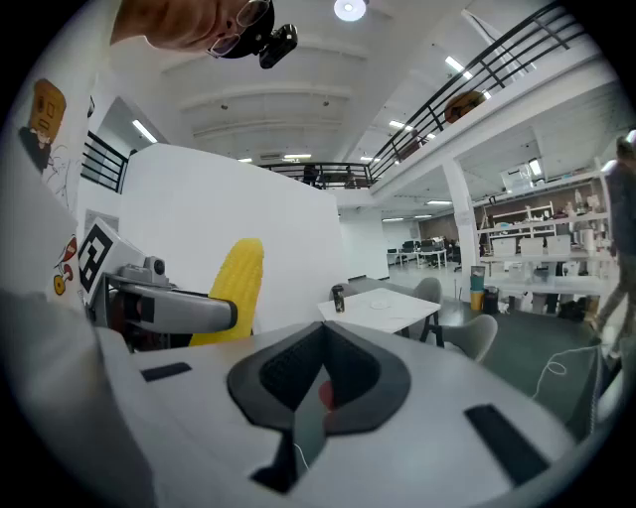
**Question:** I need the actual distance from the point at [356, 122] to the corn cob @ [230, 288], not the on-screen one. Use m.
**Answer:** 6.07 meters

**Question:** I need the actual distance from the point at [319, 198] to the point at [303, 135], not the on-screen one. Use m.
**Answer:** 5.21 meters

**Question:** I need the actual distance from the point at [447, 216] to the point at [324, 128], not the on-screen one. Use m.
**Answer:** 6.40 meters

**Question:** I need the actual distance from the point at [295, 256] to the point at [401, 197], not the on-screen one. Use m.
**Answer:** 4.16 meters

**Question:** Figure out the depth difference between the point at [447, 216] and the closer corn cob @ [230, 288]
Use m.
**Answer:** 5.28 meters

